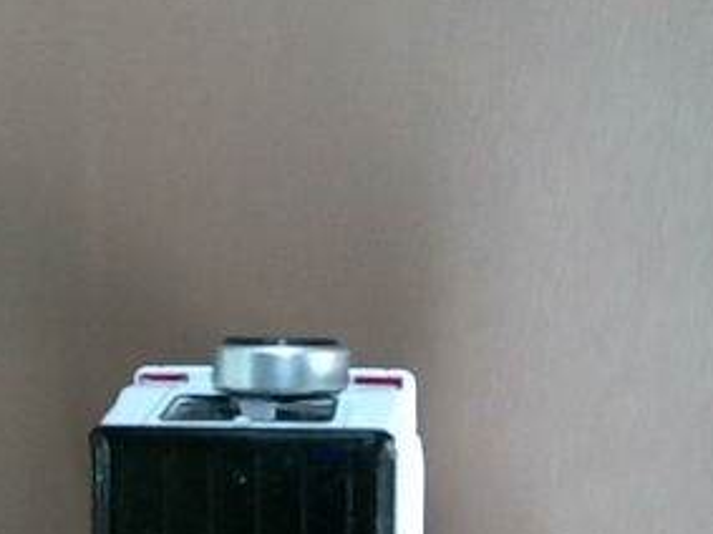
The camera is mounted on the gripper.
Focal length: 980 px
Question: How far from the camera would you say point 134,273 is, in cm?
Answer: Around 18.3cm.

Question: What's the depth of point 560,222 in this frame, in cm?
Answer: It's about 18.0cm away.

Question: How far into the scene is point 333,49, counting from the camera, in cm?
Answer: Maybe 18.3cm.

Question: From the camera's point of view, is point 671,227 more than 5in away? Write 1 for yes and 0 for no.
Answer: 1

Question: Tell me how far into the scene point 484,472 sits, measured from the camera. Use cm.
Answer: It's roughly 17.9cm from the lens.

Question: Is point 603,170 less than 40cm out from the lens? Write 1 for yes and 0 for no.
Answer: 1

